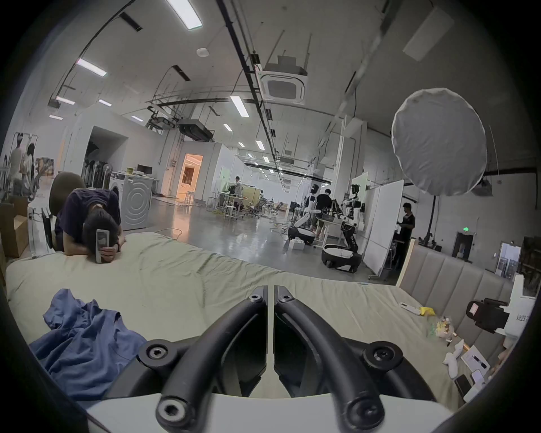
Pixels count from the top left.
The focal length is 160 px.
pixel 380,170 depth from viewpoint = 591 cm
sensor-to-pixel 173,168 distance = 643 cm
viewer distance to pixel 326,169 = 707 cm
